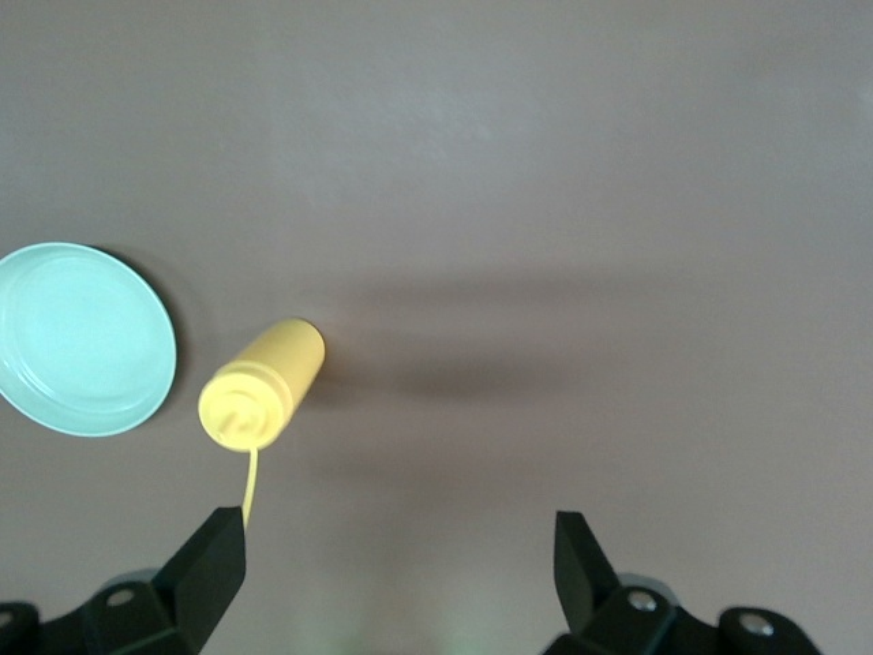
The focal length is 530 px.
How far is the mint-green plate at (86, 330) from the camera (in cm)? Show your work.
Actual size ≈ 19.6 cm
Edge pixels: (87, 247), (87, 435)
Apparent size = 435 - 247 = 188 px
Depth = focal length × actual size / apparent size = 530 × 19.6 / 188 = 55.3 cm
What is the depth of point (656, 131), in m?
0.485
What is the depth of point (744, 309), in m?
0.527
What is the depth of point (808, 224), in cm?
50.5
